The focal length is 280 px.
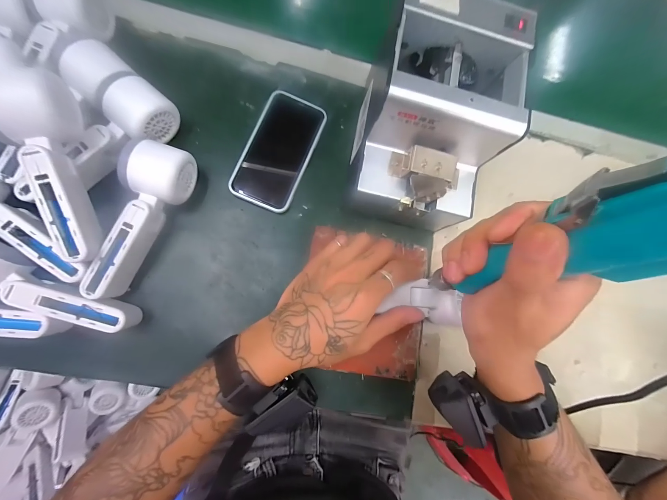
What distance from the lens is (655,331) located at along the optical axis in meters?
0.401

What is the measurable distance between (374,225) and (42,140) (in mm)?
330

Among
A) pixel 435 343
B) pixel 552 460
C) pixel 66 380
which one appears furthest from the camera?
pixel 66 380

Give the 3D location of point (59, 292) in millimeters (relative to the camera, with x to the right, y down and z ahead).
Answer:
(-253, 39, 261)

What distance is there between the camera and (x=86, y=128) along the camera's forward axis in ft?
0.909

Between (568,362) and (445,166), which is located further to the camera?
(568,362)

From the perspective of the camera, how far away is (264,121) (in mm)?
345

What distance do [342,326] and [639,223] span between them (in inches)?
7.24

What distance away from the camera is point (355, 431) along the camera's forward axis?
1.415ft

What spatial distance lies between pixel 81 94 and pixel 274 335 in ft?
1.018

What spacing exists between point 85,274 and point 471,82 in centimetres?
42.8

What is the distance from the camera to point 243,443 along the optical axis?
0.397m

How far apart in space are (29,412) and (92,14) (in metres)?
0.599

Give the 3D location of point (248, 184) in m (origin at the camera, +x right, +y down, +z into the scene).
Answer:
(-0.100, -0.078, 0.334)

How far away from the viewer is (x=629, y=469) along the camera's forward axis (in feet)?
1.526

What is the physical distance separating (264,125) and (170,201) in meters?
0.141

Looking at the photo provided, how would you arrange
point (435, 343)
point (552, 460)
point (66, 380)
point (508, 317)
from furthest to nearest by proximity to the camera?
point (66, 380), point (435, 343), point (552, 460), point (508, 317)

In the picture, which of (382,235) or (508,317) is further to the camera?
(382,235)

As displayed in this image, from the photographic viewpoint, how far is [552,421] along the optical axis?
21.4 cm

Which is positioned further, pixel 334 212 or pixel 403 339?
pixel 334 212

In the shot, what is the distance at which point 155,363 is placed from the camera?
302 mm

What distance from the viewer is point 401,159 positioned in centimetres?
28.2

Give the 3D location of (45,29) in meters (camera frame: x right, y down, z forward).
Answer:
(-0.283, -0.216, 0.276)
